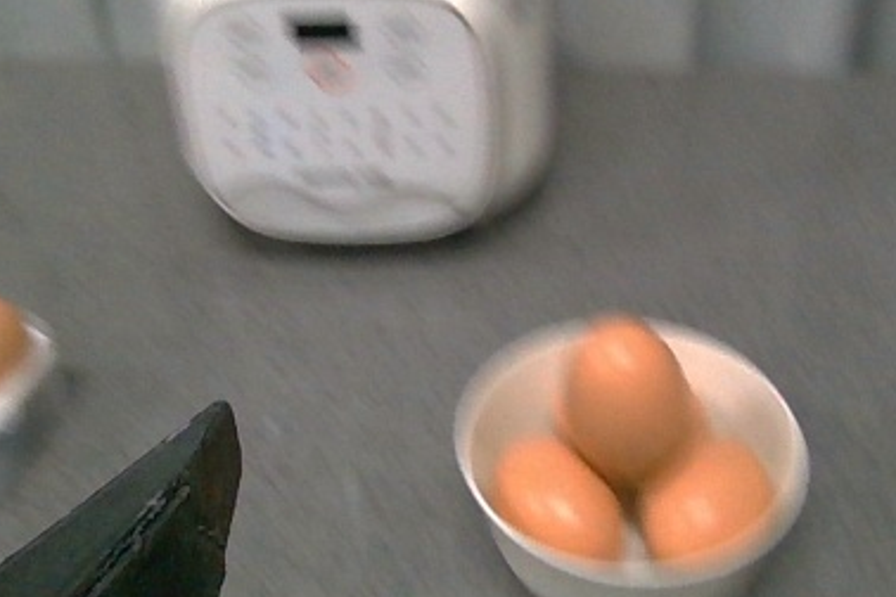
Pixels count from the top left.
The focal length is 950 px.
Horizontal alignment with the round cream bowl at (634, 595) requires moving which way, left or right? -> Right, no doubt.
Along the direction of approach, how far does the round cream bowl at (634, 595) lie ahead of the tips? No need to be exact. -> Looks like 12 cm.
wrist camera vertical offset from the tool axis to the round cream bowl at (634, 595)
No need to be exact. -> Go 18 cm down.
